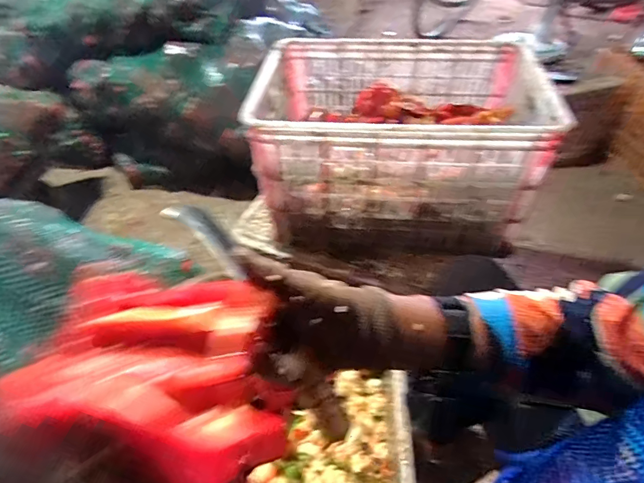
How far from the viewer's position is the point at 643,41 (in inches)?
60.47

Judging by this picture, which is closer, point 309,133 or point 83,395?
point 83,395

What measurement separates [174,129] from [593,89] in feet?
4.633

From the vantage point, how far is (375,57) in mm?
901

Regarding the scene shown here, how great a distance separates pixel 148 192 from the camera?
1421 mm

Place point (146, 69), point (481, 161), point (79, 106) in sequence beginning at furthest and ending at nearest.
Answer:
point (79, 106) > point (146, 69) > point (481, 161)

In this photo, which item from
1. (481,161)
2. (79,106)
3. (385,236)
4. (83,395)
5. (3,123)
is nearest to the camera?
(83,395)

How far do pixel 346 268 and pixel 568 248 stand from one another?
1.040m

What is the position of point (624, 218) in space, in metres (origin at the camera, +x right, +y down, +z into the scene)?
(1.046, -0.081, 1.422)

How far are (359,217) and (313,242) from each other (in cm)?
11.4

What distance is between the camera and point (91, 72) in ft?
4.060

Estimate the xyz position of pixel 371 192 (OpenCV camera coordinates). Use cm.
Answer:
(8.9, -8.9, 74.4)

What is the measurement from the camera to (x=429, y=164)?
687mm

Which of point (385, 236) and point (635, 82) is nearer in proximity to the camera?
point (385, 236)

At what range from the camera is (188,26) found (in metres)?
1.155

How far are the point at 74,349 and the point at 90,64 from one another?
126.1cm

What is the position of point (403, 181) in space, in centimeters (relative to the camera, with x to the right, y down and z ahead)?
(14.2, -10.6, 72.1)

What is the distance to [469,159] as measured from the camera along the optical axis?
0.671m

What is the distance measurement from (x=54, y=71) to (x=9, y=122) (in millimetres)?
485

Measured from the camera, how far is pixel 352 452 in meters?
0.680

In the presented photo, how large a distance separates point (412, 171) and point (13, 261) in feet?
1.982

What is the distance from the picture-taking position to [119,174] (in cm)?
149.2

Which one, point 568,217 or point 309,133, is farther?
point 568,217
